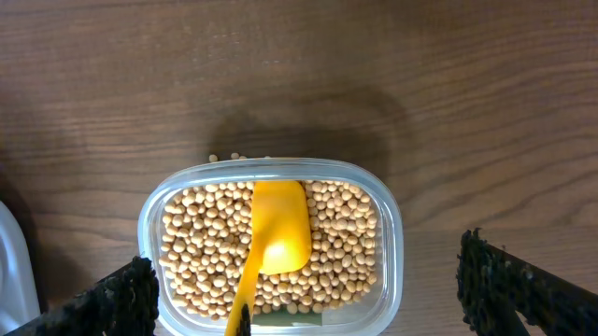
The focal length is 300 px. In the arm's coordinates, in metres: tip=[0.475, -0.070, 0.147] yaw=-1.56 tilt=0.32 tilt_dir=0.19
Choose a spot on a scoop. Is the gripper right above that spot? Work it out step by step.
Scoop: at (281, 233)
Going straight down, the gripper lands at: (305, 202)
Error right in the picture ≈ -0.014 m
Error up in the picture ≈ -0.016 m
Picture right, in the arm's axes = (cos(yaw), sin(yaw)) = (cos(-1.56), sin(-1.56)) = (0.011, -1.000)
Picture up, in the arm's axes = (-sin(yaw), cos(yaw)) = (1.000, 0.011)
Move = error right * picture right + error up * picture up = -0.014 * (0.011, -1.000) + (-0.016) * (1.000, 0.011) = (-0.016, 0.014) m
New position = tip + move = (0.475, -0.070) + (-0.016, 0.014) = (0.459, -0.056) m
Length of the move = sqrt((-0.016)^2 + 0.014^2) = 0.021 m
Lined up (within 0.02 m)? 0.021 >= 0.02, so no
